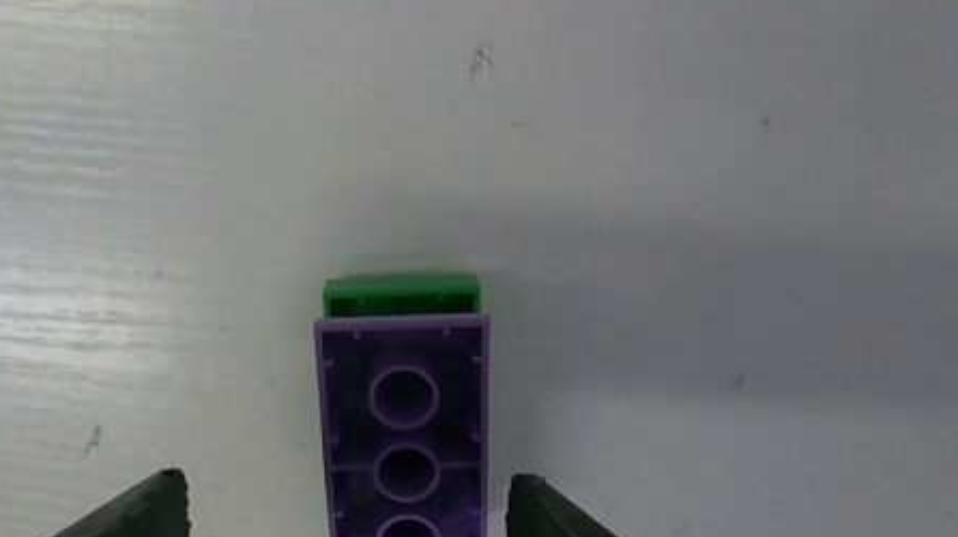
> If the photo were read like a map with north at the top, which of the purple lego at (402, 379) or the green lego brick at (387, 293) would be further south?
the purple lego
> Cropping away the upper part of the picture bit by bit, which of the purple lego at (402, 379) or the green lego brick at (387, 293) is the last to remain?
the purple lego
